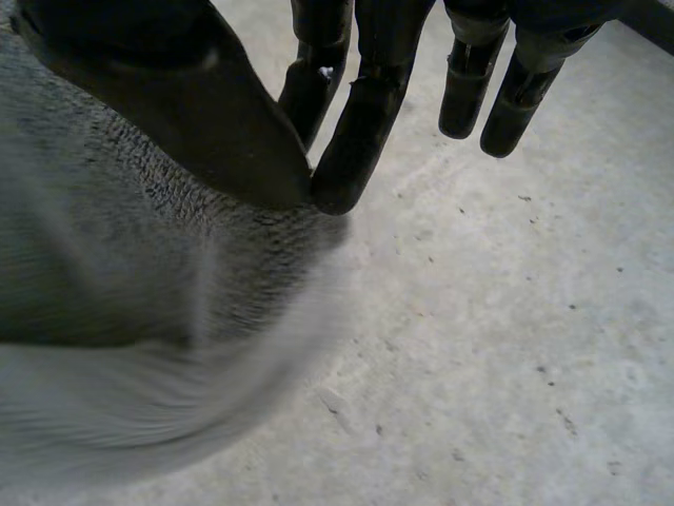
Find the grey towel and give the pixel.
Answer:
(116, 275)

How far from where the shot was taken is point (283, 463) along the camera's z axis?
506mm

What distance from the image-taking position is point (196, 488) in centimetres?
48.4

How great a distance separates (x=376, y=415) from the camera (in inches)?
21.48

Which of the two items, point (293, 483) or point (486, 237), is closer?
point (293, 483)

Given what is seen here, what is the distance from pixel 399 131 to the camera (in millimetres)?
810

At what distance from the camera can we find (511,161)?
2.669 feet

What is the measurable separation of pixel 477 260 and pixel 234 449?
0.46 meters

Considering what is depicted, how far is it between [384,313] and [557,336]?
0.899 ft

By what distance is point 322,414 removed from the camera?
1.766 ft

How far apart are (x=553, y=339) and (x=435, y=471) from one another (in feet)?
0.91

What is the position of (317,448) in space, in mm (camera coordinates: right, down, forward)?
(-20, 249, 517)

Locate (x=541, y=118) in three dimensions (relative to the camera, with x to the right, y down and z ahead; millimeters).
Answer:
(448, -281, 885)

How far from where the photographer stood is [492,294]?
0.66m

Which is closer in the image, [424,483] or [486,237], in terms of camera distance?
[424,483]

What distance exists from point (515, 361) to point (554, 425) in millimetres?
96

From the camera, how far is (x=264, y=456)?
507 mm
